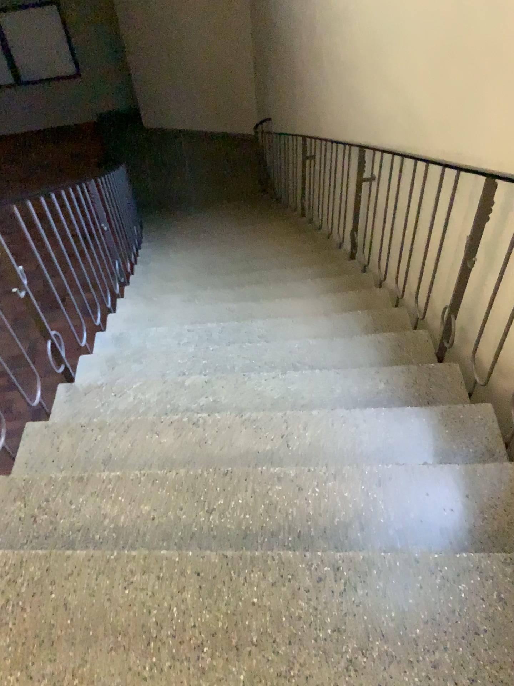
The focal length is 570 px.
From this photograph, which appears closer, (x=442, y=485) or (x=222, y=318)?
(x=442, y=485)

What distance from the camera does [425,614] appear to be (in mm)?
1229

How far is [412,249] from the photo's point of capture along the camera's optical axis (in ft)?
9.17

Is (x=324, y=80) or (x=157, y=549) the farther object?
(x=324, y=80)

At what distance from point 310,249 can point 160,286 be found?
1.37m

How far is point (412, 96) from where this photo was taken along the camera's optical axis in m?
2.81

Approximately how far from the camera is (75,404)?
2.22 m

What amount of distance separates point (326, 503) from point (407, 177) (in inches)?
75.8

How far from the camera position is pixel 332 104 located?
4242 millimetres

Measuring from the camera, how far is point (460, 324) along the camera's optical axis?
7.48 ft

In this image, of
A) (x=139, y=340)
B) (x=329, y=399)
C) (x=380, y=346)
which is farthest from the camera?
(x=139, y=340)

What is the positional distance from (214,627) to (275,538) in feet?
1.04

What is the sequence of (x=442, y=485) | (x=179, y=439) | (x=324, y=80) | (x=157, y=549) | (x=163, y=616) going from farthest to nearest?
(x=324, y=80) > (x=179, y=439) > (x=442, y=485) > (x=157, y=549) > (x=163, y=616)

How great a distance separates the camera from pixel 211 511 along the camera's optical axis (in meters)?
1.59

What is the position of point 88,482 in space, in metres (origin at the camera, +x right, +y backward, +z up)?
(-0.51, -1.73, -0.44)

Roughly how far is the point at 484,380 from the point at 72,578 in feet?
5.00

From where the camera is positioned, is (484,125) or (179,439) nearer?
(179,439)

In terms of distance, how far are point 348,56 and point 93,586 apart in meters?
3.53

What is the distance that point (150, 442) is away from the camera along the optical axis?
1.96 m

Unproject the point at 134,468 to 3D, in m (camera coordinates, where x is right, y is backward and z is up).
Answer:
(-0.39, -1.81, -0.42)

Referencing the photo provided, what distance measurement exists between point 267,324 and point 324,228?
6.98 ft

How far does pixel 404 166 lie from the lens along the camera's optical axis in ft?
9.76

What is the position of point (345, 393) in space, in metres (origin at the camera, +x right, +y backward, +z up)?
(0.35, -2.20, -0.22)
